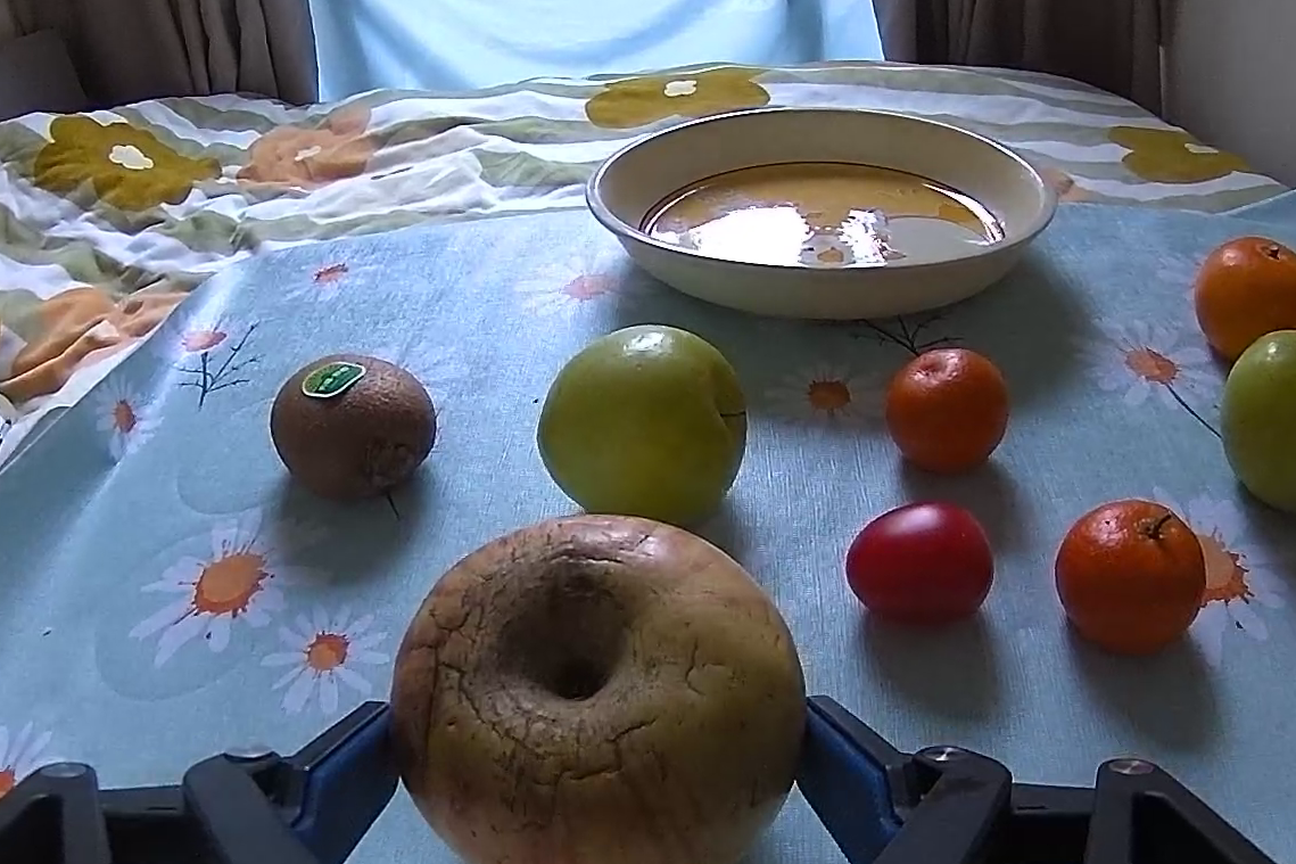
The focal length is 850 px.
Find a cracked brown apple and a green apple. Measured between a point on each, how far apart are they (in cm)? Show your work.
Cracked brown apple: pixel (601, 691), depth ≈ 12.2 cm
Green apple: pixel (640, 429), depth ≈ 20.6 cm
Offset across the image ≈ 4.8 cm
Depth offset = 20.6 − 12.2 = 8.4 cm
Total distance = √(offset across the image² + depth offset²) = √(4.8² + 8.4²) = 9.7 cm
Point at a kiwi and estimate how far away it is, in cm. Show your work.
Pixel: (355, 439)
Edge pixels: (283, 459), (424, 388)
Size in pixels = √((424 − 283)² + (459 − 388)²) = 158 px
Real size ≈ 4.9 cm
Distance = focal length × real size ÷ size in pixels = 850 × 4.9 ÷ 158 = 26.4 cm
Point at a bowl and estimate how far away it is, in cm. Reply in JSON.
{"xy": [797, 214], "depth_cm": 35.8}
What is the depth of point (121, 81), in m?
1.36
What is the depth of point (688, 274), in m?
0.29
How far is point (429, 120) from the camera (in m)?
1.13
